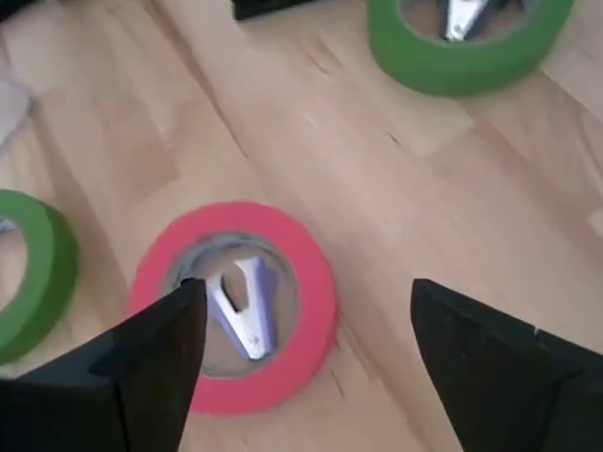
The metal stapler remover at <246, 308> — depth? 236 mm.
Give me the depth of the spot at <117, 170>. 295 mm.
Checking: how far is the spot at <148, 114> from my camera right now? 307 mm.
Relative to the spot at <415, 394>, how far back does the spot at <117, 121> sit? 98 mm.
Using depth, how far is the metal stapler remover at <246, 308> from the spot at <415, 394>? 102 mm.
